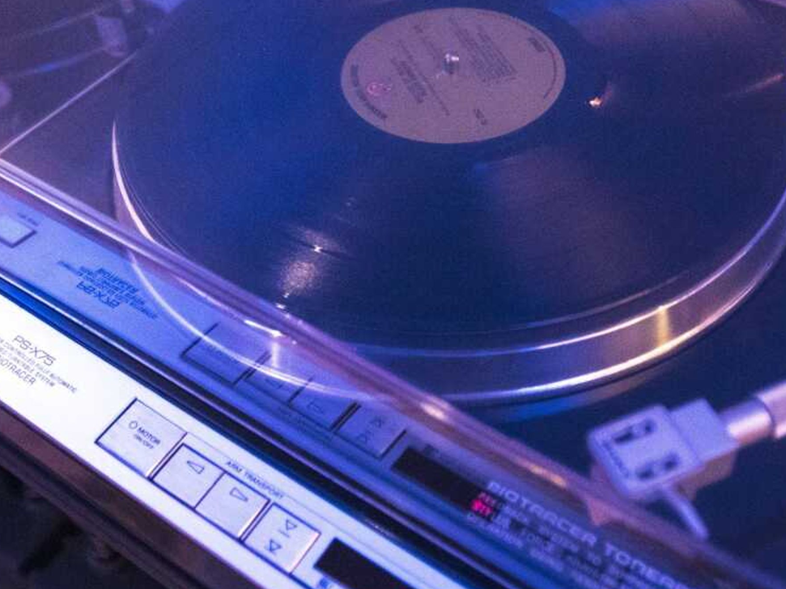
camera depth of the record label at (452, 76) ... 53.4 cm.
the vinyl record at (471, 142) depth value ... 50.2 cm.
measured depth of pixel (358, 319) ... 44.8 cm.
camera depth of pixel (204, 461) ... 47.0 cm.
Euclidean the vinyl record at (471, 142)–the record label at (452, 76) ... 4.6 cm.
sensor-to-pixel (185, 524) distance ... 45.4 cm.
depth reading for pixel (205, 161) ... 50.7 cm.
